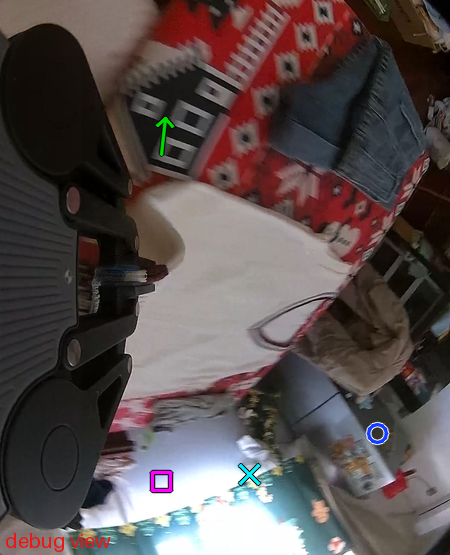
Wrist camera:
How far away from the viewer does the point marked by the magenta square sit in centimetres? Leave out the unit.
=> 101.3
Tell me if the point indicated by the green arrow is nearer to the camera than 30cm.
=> Yes.
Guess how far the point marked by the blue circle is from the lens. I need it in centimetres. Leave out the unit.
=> 120.8
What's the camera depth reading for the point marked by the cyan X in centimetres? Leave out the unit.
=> 119.7
